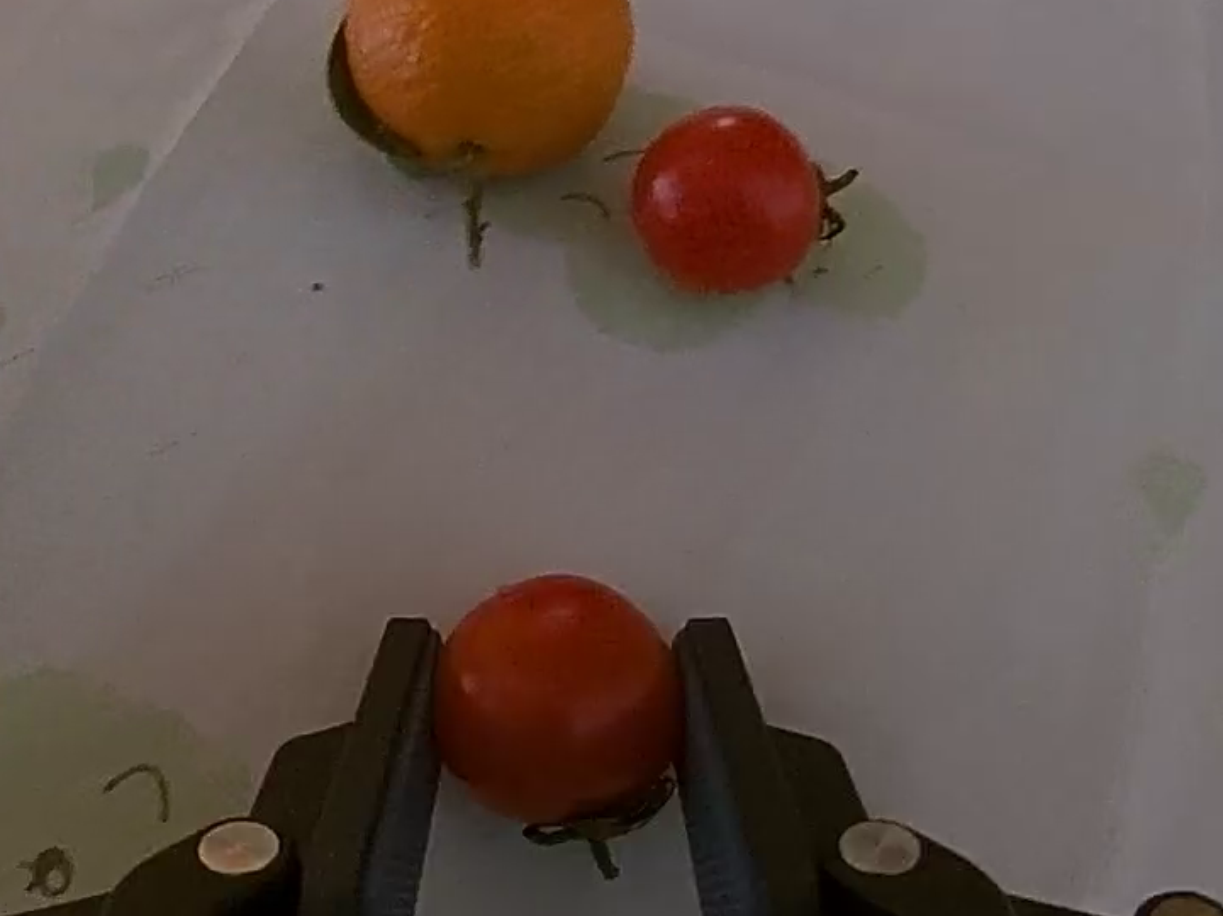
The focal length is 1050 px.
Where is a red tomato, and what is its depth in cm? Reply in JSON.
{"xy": [553, 684], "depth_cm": 10.4}
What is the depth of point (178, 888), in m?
0.07
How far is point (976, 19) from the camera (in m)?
0.17
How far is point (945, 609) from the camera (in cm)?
12.6
